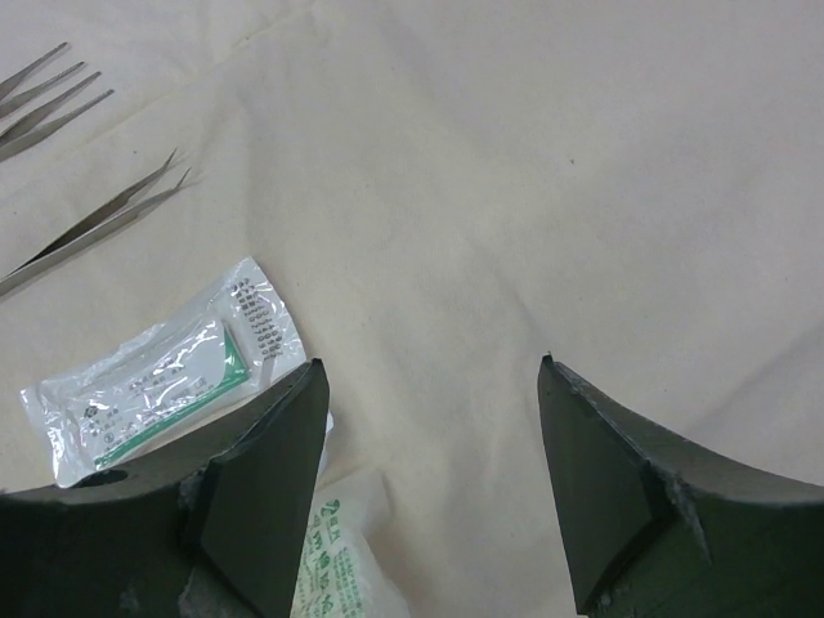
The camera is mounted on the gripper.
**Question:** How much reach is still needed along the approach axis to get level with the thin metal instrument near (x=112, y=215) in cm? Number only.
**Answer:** 13.0

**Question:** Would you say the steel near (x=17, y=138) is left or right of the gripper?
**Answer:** left

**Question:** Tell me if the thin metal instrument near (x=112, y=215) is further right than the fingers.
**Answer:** no

